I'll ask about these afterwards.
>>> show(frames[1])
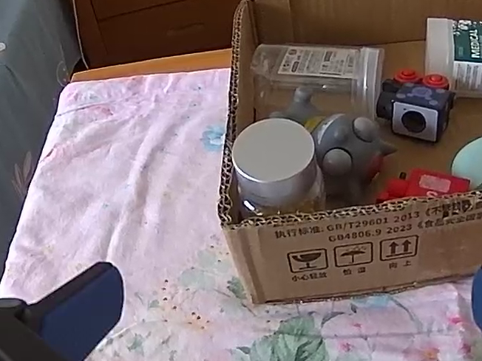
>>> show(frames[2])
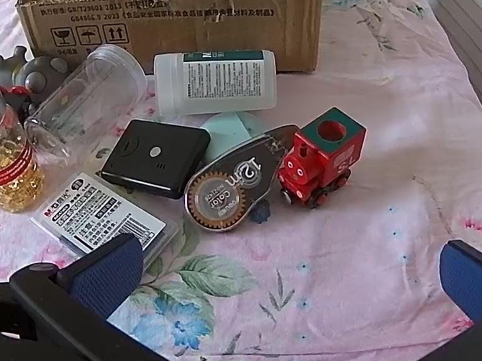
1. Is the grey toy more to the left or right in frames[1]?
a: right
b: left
a
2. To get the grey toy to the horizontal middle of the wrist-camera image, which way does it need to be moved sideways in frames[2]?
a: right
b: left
a
